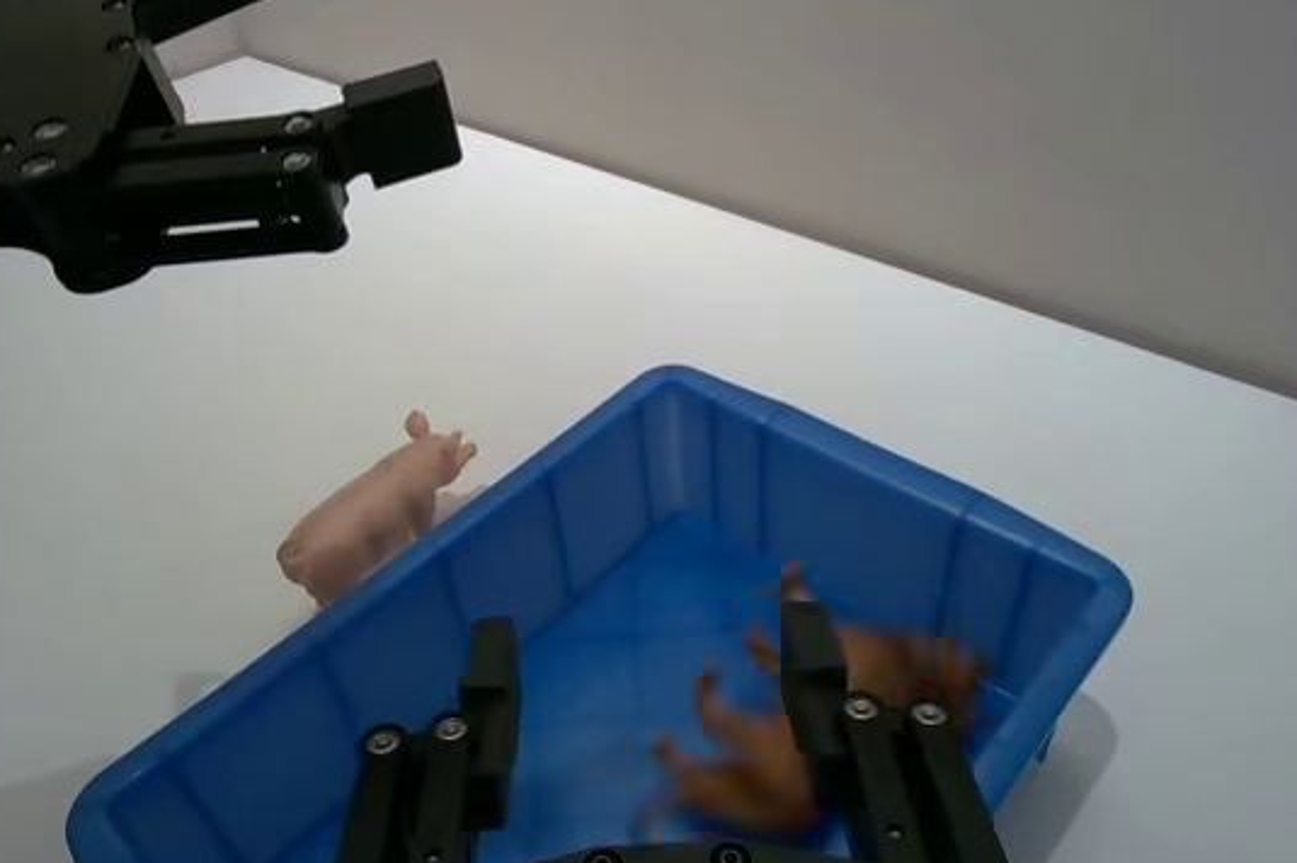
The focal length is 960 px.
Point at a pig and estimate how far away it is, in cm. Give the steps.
Location: (379, 512)
Edge pixels: (301, 586), (459, 432)
Span in pixels = sqrt((459 - 301)^2 + (586 - 432)^2) = 221 px
Real span ≈ 8.4 cm
Depth = focal length * real span / span in pixels = 960 * 8.4 / 221 = 36.5 cm
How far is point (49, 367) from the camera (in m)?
0.526
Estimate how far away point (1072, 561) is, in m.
0.274
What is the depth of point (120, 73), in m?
0.176
